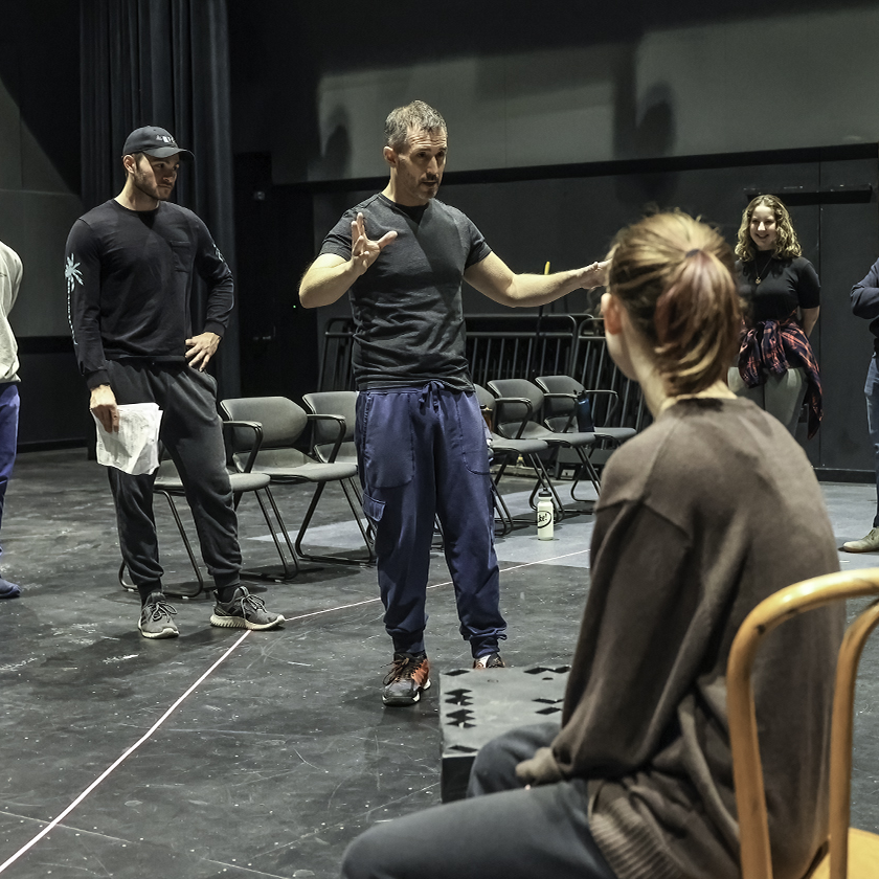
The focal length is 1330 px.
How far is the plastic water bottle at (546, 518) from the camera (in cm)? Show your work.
Edge pixels: (545, 491), (545, 540)
Actual size ≈ 23.7 cm
Size in pixels = 540 - 491 = 49 px
Depth = focal length * actual size / size in pixels = 1330 * 23.7 / 49 = 643.3 cm
